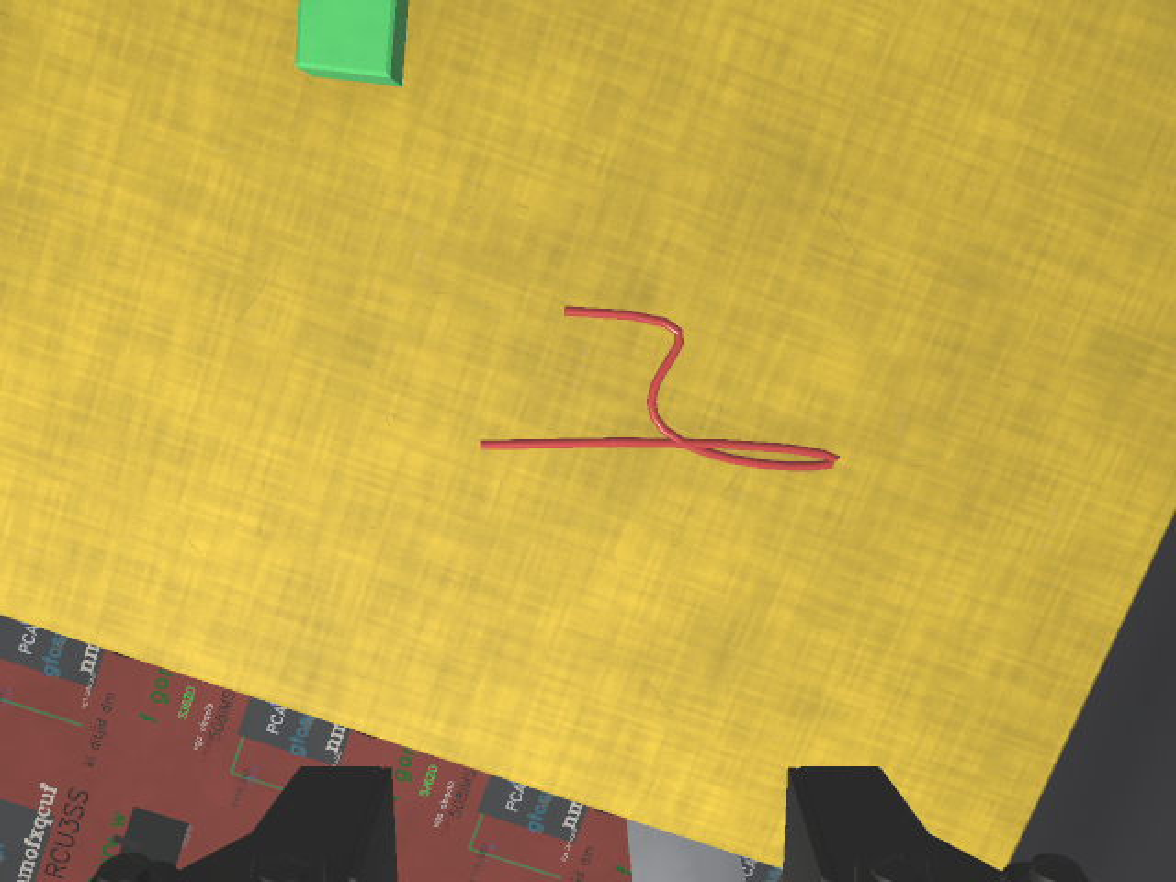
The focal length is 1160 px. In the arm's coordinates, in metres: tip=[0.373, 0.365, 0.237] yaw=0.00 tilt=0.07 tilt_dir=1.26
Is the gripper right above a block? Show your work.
Block: pixel (351, 39)
Spot straight below the gripper: (573, 424)
Error right in the image: about -0.066 m
Error up in the image: about 0.122 m
Image right, in the arm's axes = (cos(yaw), sin(yaw)) = (cos(0.00), sin(0.00)) = (1.000, 0.000)
Image up, in the arm's axes = (-sin(yaw), cos(yaw)) = (0.000, 1.000)
Move = error right * image right + error up * image up = -0.066 * (1.000, 0.000) + 0.122 * (0.000, 1.000) = (-0.066, 0.122) m
New position = tip + move = (0.373, 0.365) + (-0.066, 0.122) = (0.307, 0.487) m
Length of the move = sqrt((-0.066)^2 + 0.122^2) = 0.139 m
Lined up (within 0.02 m)? 0.139 >= 0.02, so no
